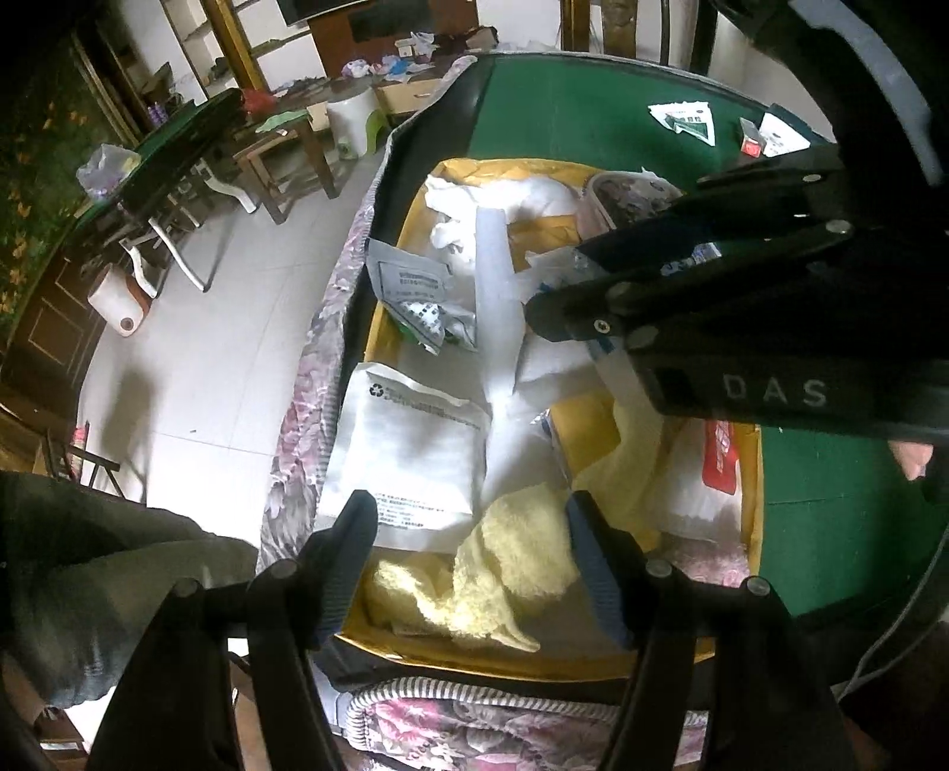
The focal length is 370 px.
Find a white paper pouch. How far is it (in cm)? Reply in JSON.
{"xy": [410, 443], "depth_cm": 15.2}
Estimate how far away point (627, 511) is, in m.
0.123
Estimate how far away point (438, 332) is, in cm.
16.7
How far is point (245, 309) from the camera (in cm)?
126.5
